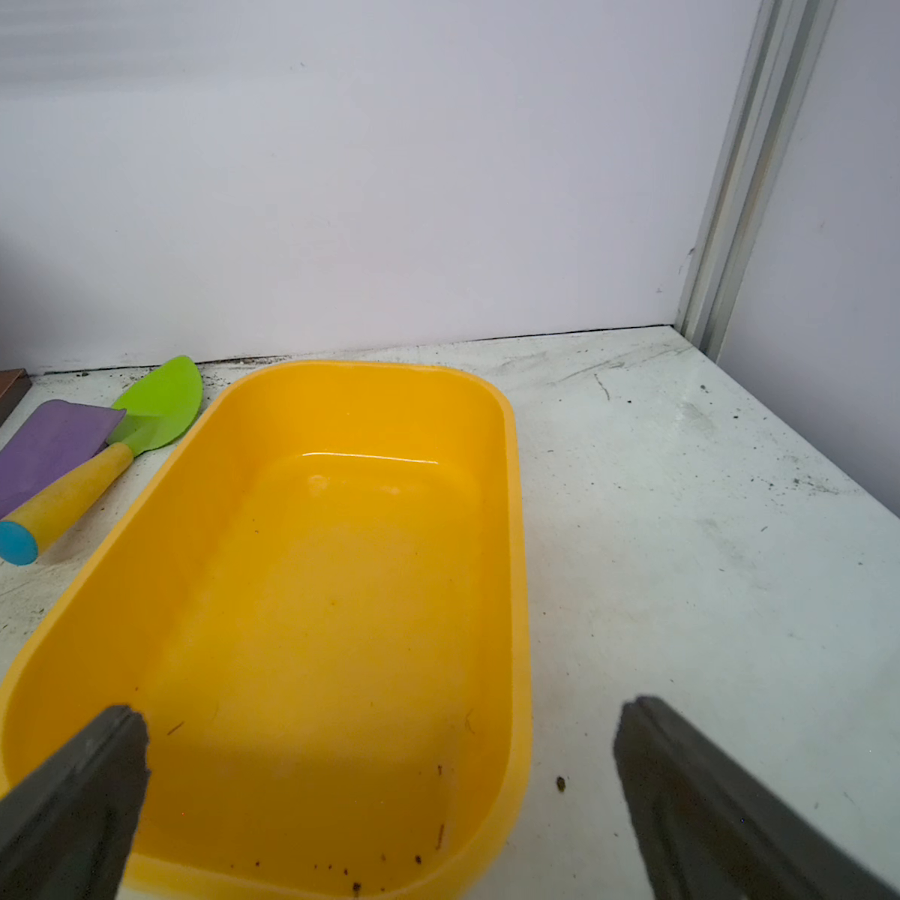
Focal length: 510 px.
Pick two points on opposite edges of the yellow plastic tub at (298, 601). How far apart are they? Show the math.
Physical span ≈ 17.4 cm
Edge pixels: (37, 630), (526, 630)
Span in pixels = 526 - 37 = 489 px
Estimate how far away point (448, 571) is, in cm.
27.0
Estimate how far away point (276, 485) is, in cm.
32.8
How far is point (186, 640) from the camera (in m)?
0.244
